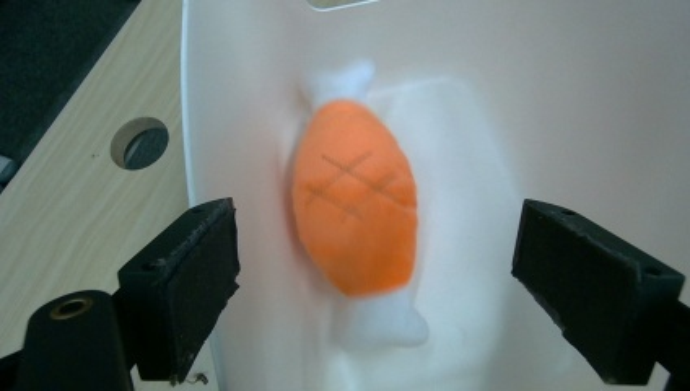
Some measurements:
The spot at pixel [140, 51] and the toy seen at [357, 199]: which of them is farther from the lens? the spot at pixel [140, 51]
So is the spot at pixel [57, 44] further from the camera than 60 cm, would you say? yes
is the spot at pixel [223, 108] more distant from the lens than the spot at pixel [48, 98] no
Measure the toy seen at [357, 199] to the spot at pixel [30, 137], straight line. 131.0 cm
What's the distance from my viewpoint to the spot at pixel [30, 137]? 106.8 cm
